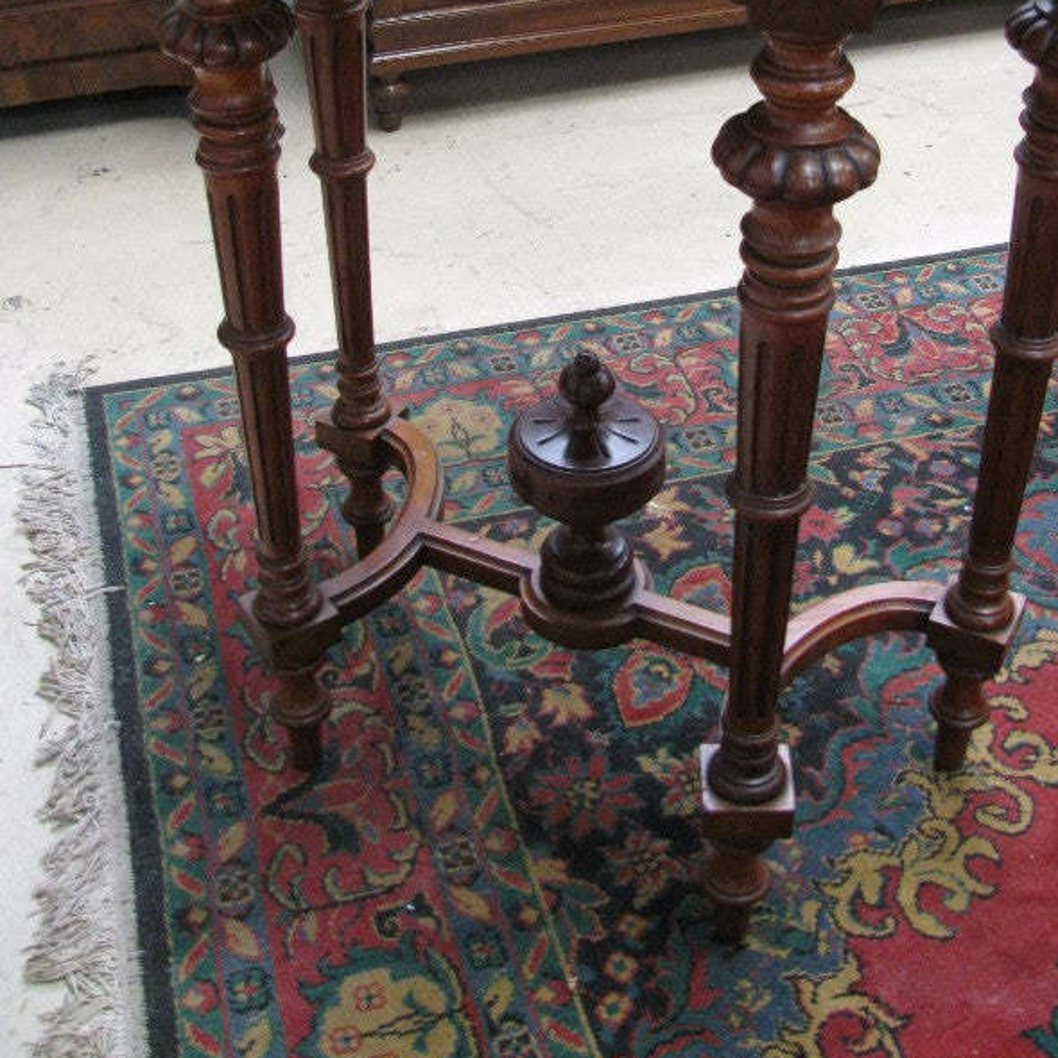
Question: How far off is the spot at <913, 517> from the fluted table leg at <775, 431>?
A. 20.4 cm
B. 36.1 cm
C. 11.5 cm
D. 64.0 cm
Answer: D.

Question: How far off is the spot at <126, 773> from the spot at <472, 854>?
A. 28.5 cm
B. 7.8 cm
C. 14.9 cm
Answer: A.

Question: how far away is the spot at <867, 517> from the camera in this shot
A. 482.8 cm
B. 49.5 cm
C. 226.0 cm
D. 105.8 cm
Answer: C.

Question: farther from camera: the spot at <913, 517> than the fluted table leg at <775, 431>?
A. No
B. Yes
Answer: B.

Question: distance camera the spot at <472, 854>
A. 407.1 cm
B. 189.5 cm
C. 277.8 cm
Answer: B.

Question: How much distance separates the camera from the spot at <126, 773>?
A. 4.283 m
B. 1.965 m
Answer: B.

